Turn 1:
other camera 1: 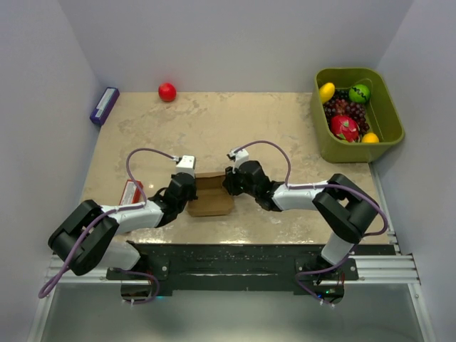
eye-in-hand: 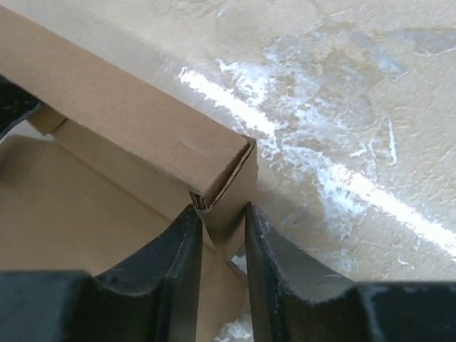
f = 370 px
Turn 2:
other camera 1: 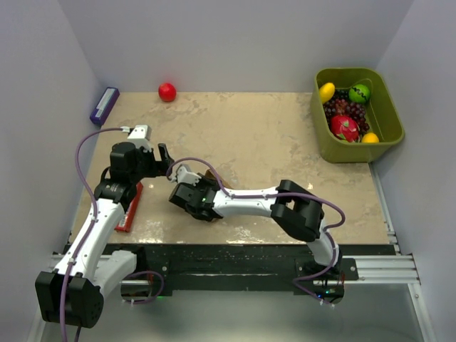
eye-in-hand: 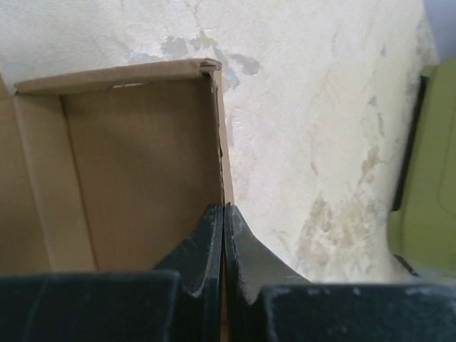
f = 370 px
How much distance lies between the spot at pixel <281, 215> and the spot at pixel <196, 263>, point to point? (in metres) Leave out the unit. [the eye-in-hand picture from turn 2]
0.240
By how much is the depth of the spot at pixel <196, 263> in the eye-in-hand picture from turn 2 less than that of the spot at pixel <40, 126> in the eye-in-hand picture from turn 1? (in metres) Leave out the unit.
0.119
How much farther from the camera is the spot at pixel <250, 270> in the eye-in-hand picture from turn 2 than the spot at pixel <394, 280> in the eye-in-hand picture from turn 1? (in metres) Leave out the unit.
0.046
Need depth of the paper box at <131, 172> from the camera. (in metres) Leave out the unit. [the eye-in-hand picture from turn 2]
0.160
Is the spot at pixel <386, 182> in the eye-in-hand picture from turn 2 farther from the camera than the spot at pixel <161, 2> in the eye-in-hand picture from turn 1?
Yep
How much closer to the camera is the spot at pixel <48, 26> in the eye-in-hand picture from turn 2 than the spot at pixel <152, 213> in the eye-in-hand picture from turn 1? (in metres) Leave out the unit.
0.027
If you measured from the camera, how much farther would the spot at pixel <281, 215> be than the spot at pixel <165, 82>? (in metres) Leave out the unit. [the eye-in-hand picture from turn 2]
0.172
